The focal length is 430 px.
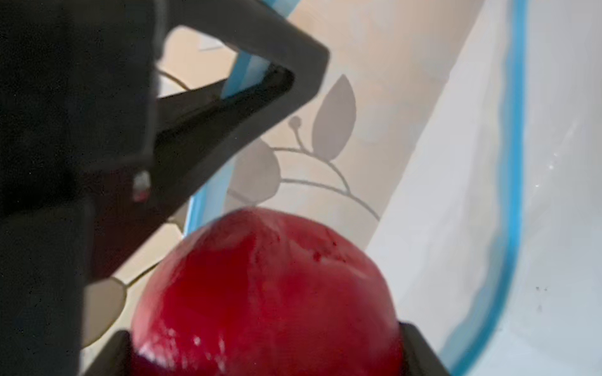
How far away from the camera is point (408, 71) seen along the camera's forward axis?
610 millimetres

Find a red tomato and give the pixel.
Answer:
(264,351)

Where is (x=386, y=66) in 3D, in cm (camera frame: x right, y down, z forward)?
(12.0, -16.4, 59.9)

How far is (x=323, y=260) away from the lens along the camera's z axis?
89mm

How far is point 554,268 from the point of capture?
333 millimetres

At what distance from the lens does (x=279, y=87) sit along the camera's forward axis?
114mm

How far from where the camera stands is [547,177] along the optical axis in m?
0.365

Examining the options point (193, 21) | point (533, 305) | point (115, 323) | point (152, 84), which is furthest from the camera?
point (115, 323)

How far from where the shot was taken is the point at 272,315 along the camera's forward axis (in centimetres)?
8.0

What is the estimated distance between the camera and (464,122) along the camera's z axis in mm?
487

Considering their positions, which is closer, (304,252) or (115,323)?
(304,252)

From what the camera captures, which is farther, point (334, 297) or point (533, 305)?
point (533, 305)

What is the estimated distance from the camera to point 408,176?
0.544 meters

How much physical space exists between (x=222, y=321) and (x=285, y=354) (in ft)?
0.039

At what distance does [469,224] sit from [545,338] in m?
0.118

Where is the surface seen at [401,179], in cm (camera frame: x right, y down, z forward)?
(12.4, -1.4, 55.5)

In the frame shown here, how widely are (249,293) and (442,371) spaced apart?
3.8 cm

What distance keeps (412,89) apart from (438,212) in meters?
0.216
